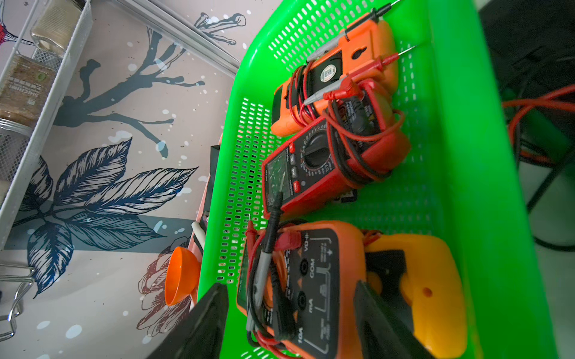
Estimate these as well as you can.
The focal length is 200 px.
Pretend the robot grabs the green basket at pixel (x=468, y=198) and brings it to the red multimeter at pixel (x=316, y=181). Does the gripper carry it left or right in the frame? left
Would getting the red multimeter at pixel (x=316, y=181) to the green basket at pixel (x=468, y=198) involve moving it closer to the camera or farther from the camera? closer
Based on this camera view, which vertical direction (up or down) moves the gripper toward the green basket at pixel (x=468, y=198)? up
